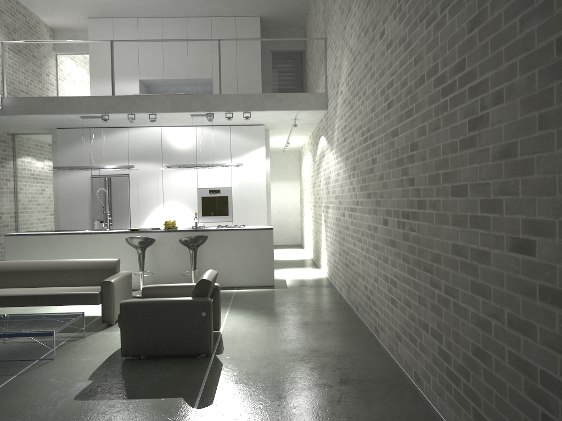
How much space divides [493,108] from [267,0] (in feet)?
32.1

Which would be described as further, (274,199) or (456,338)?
(274,199)

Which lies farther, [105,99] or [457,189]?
[105,99]

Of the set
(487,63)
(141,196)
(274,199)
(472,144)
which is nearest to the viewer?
(487,63)

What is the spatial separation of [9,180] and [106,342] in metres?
6.80

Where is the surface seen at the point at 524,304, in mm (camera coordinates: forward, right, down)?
(2126, 1063, 411)

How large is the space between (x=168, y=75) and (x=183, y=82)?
469 mm

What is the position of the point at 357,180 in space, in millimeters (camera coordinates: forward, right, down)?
(5894, 927, -362)

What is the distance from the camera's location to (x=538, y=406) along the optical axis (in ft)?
6.66

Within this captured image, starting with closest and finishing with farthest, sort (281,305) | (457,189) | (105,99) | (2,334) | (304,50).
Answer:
(457,189), (2,334), (281,305), (105,99), (304,50)

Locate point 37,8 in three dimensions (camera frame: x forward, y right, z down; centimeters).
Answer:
(1125, -563, -468)

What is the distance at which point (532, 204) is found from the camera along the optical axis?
80.4 inches

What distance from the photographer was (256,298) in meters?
7.15

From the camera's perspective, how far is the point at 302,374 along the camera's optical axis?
3986mm

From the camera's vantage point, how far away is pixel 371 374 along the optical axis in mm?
3963

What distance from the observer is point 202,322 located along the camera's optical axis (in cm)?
446

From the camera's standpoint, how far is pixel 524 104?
6.85ft

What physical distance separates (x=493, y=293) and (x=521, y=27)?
125 cm

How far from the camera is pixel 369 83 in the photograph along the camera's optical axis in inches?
201

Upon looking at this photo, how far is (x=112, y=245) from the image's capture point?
801cm

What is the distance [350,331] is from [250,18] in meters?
9.19

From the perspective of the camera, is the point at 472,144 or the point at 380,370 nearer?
the point at 472,144

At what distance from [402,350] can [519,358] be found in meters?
1.97
